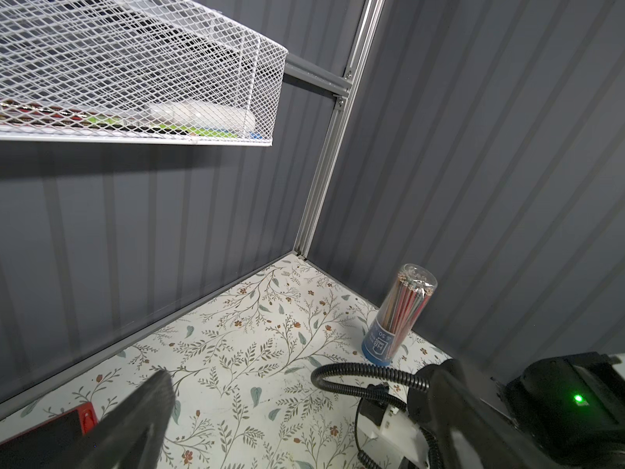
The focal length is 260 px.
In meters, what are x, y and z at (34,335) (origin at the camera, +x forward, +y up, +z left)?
(0.326, -0.123, 0.365)

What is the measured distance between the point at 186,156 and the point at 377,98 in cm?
47.6

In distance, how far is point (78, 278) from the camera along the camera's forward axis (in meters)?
0.342

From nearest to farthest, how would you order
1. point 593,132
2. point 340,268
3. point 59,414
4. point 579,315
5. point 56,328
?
point 59,414, point 56,328, point 593,132, point 579,315, point 340,268

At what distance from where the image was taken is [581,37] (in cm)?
46.4

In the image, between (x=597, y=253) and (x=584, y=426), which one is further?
(x=597, y=253)

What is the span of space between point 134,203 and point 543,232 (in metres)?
0.737

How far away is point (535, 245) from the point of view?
559 mm

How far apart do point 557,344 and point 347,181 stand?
568 mm

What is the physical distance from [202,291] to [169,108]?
420 millimetres

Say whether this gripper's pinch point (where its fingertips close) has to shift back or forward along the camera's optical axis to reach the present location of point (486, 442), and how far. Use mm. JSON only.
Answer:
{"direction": "back", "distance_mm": 26}

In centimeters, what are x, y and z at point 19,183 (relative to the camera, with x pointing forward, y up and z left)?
(25.4, 4.9, 30.1)

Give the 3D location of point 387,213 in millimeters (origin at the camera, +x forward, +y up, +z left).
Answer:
(704, 52, -196)

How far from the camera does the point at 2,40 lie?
7.14 inches

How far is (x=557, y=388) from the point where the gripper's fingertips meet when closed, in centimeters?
26.9

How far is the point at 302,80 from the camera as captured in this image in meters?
0.534

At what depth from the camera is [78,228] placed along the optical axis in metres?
0.316

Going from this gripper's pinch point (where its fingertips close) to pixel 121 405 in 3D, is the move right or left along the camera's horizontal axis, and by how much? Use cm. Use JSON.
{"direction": "left", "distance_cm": 5.0}

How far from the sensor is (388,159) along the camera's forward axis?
670 millimetres

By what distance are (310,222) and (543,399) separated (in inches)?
24.93

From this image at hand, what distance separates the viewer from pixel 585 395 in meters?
0.224

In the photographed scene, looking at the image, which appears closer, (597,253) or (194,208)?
(194,208)

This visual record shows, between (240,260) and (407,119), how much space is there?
50.5 centimetres

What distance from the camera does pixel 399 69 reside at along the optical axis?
61.1 centimetres

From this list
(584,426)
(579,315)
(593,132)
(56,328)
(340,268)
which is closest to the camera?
(584,426)

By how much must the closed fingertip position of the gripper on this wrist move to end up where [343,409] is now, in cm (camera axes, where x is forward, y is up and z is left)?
(35.0, -22.5, -5.6)

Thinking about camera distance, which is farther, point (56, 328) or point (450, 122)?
point (450, 122)
